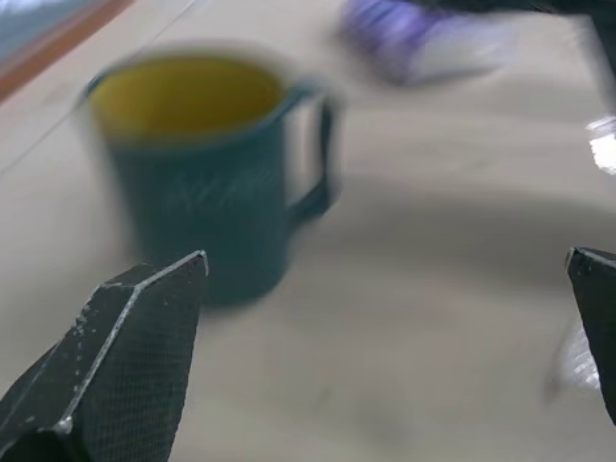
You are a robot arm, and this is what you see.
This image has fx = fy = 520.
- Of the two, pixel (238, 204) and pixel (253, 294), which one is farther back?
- Pixel (253, 294).
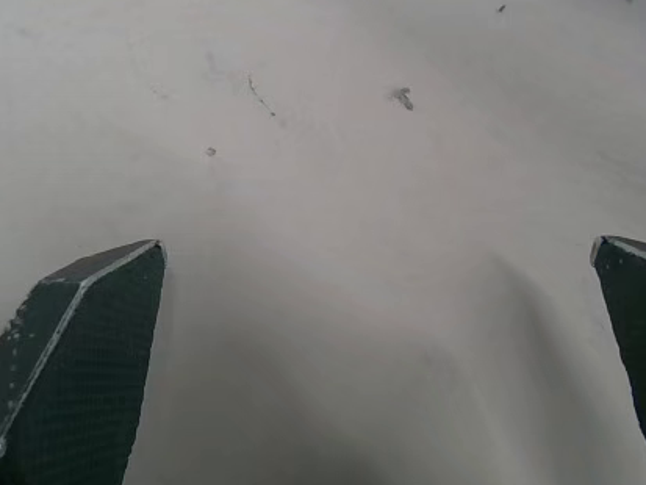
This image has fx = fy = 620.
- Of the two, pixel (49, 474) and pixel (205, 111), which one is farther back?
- Pixel (205, 111).
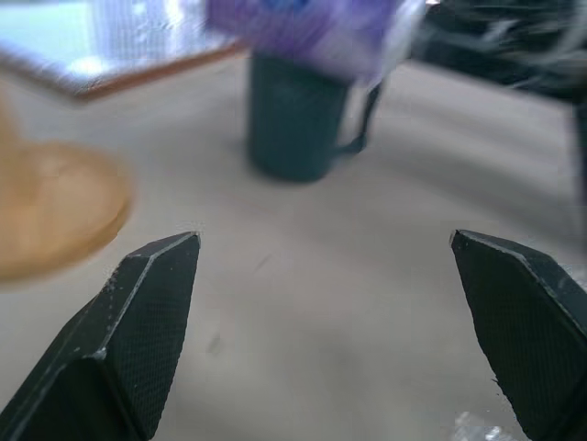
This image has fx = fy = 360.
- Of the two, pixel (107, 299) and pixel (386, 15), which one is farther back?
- Pixel (386, 15).
